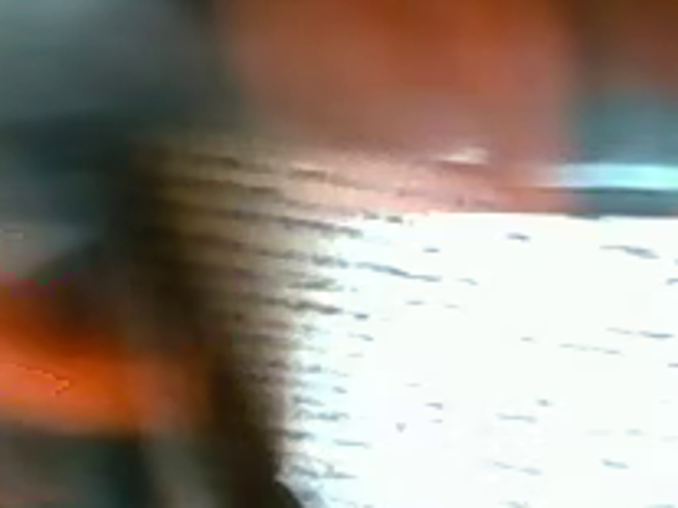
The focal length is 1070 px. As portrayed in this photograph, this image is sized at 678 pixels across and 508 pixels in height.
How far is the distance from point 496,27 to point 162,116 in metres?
0.02

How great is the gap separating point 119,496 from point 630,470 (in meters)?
0.05

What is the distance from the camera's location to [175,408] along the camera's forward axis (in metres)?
0.09

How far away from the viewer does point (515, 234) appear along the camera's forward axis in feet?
0.29

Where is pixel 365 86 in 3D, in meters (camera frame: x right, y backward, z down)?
(0.002, -0.072, -0.011)

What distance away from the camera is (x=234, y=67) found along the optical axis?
0.07 meters

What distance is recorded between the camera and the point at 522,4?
0.07 m

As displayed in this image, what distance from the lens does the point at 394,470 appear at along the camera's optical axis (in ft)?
0.33

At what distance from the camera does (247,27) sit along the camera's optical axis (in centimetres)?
7.1

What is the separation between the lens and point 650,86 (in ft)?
0.24

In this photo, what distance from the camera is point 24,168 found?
0.08 metres

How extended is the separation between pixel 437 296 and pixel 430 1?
2.9 centimetres

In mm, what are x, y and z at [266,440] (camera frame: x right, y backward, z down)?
(-7, -98, 17)

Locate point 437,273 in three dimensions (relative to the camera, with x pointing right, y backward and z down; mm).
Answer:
(7, -89, 1)

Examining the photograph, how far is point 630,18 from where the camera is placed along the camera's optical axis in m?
0.07
